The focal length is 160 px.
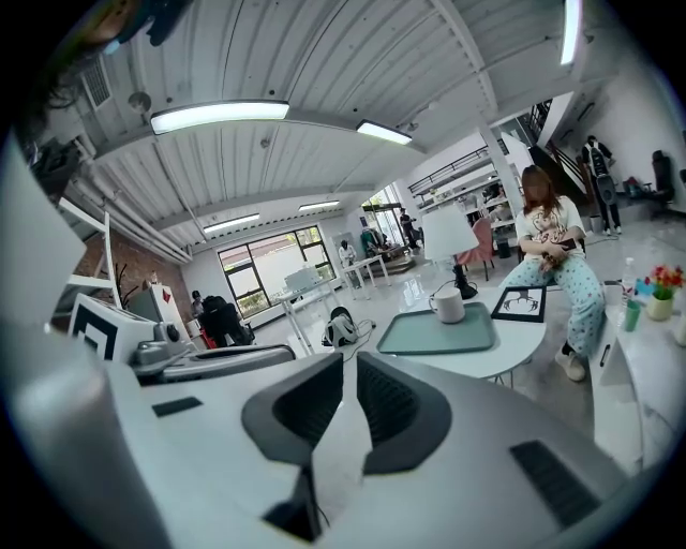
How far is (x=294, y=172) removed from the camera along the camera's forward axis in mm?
2692

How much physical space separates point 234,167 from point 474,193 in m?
4.30

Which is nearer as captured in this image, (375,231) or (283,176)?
(283,176)

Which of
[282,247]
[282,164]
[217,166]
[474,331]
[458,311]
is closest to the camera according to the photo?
[474,331]

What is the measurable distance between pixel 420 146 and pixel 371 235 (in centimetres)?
298.4

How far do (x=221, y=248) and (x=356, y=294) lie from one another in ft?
13.04

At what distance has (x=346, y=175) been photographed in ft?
11.62

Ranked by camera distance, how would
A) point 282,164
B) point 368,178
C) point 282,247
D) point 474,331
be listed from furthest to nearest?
point 282,247 → point 368,178 → point 282,164 → point 474,331

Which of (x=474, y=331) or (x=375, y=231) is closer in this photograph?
(x=474, y=331)

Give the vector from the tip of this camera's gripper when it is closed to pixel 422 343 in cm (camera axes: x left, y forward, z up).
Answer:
(-22.7, 32.4, -15.6)

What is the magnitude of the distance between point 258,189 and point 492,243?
4.09 meters

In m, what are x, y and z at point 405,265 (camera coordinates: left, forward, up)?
(-1.651, 4.475, 0.215)

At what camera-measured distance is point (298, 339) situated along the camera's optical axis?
256.0 centimetres

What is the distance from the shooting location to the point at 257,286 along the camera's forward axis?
14.546 ft

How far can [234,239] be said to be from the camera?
3970 millimetres

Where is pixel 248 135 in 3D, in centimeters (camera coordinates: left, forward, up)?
(124.6, 146.5, 171.5)

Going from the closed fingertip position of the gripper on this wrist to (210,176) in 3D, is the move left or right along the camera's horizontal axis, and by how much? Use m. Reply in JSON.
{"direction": "left", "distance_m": 2.034}

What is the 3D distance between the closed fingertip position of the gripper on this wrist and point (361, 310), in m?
2.81

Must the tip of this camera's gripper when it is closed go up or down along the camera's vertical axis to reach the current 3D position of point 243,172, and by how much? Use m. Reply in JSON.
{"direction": "up", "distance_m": 1.661}

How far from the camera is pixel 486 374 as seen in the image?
0.24 meters

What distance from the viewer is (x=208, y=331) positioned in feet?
5.51

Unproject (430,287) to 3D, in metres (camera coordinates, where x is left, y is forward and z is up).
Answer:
(-1.397, 2.568, -0.255)

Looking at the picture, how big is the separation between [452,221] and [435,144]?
402.2cm

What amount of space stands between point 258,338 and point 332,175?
413.1cm

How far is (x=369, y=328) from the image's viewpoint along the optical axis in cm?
206.6

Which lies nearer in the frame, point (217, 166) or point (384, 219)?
point (217, 166)

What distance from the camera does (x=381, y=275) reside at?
5.06m
